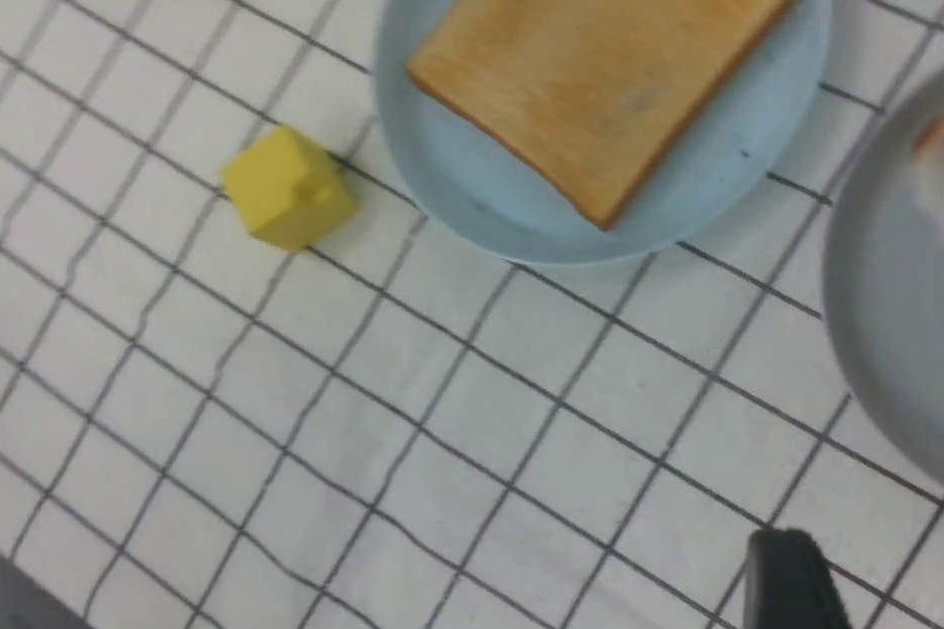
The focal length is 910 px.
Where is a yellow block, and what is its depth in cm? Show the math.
Position in the image: (285, 189)
Endpoints: (243, 220), (331, 161)
Apparent size = √((331 − 243)² + (220 − 161)²) = 106 px
True size ≈ 4.6 cm
Depth = focal length × true size ÷ apparent size = 910 × 4.6 ÷ 106 = 39.5 cm
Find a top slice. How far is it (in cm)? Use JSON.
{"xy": [579, 78], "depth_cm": 36.7}
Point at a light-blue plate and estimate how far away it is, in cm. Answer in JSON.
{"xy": [477, 189], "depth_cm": 38.8}
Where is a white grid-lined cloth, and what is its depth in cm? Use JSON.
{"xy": [384, 468], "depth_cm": 38.5}
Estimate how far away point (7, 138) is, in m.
0.455
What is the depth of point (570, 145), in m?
0.364
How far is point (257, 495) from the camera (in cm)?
39.8
